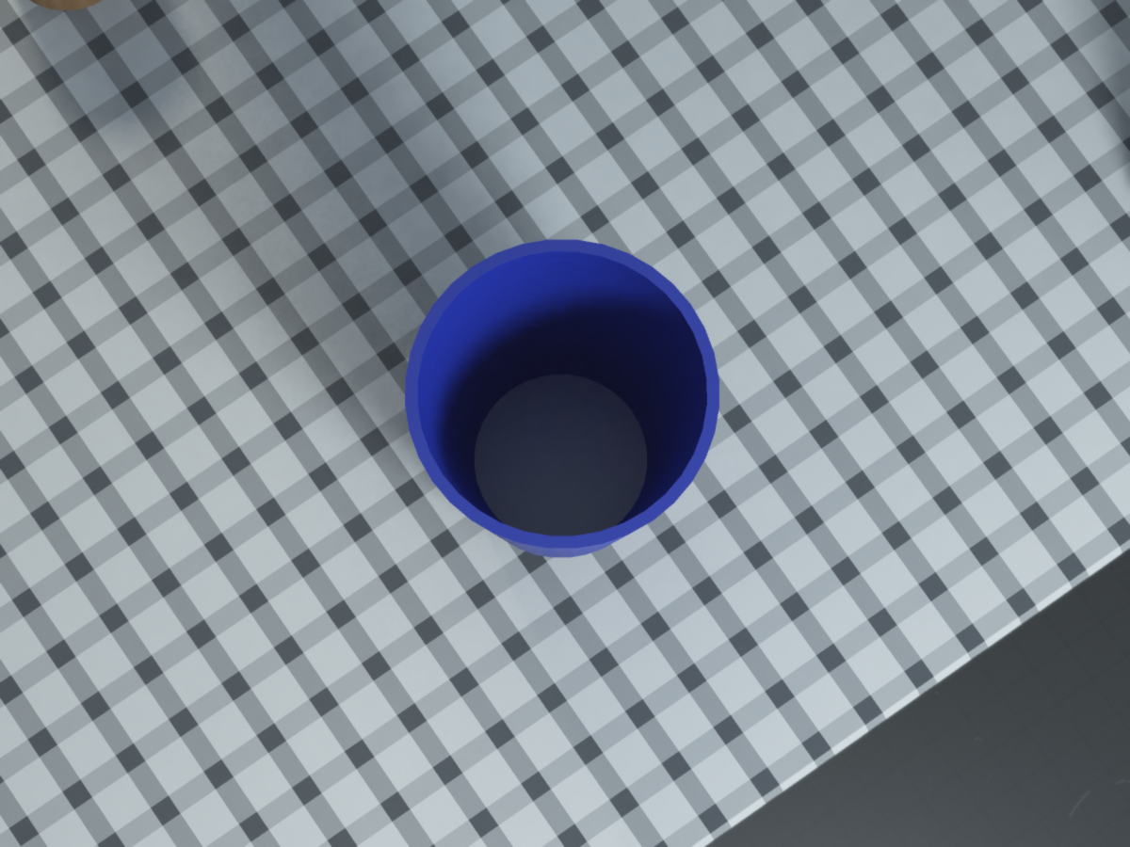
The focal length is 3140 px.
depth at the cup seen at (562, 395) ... 84.8 cm
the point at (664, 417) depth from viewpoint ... 81.2 cm
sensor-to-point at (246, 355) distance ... 85.4 cm
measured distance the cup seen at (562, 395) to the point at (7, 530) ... 15.4 cm
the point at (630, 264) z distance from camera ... 75.3 cm
